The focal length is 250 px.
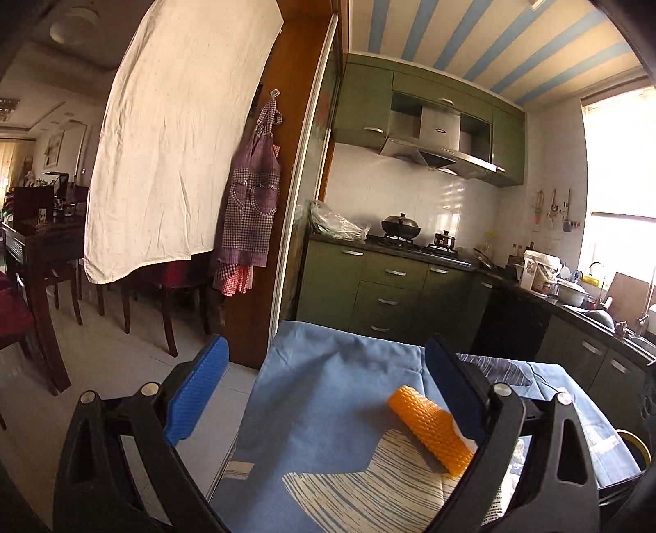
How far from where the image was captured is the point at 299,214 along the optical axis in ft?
4.657

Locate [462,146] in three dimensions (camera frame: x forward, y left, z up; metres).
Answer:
(2.000, -1.338, 1.204)

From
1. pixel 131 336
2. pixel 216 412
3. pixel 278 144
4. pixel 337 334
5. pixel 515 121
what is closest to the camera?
pixel 337 334

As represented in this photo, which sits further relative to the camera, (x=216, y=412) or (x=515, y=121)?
(x=515, y=121)

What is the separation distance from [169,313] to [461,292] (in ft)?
6.509

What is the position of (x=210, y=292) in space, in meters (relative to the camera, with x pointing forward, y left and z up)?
(1.868, 0.926, -0.192)

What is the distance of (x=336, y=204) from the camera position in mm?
2192

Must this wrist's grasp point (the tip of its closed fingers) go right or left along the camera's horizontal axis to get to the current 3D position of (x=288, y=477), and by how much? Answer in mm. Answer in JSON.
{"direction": "left", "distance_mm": 34}

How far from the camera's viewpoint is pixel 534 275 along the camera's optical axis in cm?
101.0

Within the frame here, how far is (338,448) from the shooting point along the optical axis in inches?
8.46

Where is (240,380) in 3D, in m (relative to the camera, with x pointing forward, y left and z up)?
(1.241, 0.470, -0.614)

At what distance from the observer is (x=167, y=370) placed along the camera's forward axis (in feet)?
3.693

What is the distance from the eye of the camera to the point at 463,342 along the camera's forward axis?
162.1 centimetres

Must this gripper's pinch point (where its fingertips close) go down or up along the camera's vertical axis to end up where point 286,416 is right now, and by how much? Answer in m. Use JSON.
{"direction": "down", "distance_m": 0.136}

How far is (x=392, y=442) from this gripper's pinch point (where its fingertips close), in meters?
0.201

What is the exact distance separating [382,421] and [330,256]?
1.512 meters

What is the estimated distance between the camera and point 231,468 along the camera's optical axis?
0.181 m

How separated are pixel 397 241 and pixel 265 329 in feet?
4.074

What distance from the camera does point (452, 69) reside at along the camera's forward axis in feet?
4.617

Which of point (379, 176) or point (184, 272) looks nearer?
point (184, 272)

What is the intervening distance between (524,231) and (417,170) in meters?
1.115

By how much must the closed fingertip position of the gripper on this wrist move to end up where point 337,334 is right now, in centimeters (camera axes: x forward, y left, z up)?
(30.2, -2.0, -8.1)

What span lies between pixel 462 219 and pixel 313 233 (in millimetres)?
1457

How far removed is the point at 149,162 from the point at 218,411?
3.502 ft

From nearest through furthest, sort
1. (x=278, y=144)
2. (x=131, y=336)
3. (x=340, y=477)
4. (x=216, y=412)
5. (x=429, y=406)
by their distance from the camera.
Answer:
(x=340, y=477) → (x=429, y=406) → (x=216, y=412) → (x=278, y=144) → (x=131, y=336)

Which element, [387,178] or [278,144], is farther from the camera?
[387,178]

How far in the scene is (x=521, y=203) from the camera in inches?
66.78
